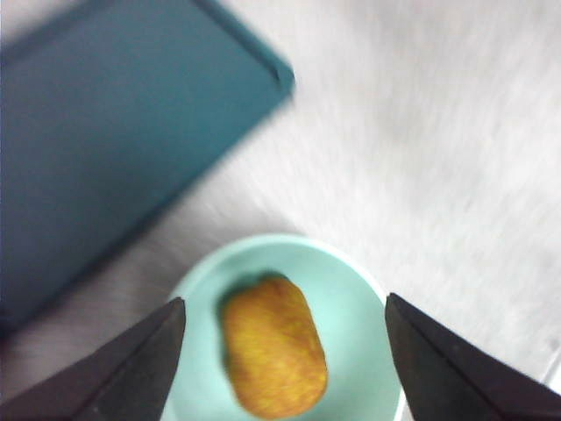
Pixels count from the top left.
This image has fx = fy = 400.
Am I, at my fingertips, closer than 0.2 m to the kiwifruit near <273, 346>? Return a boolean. true
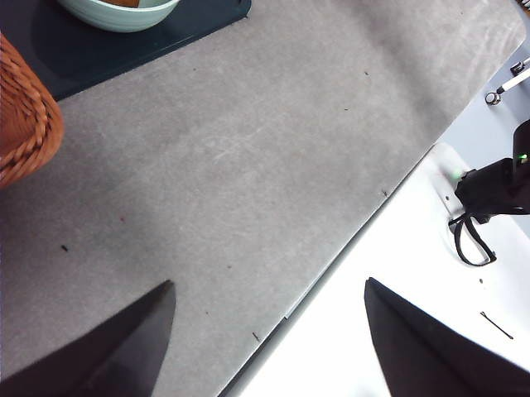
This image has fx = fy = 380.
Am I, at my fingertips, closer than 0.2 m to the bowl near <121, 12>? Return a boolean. false
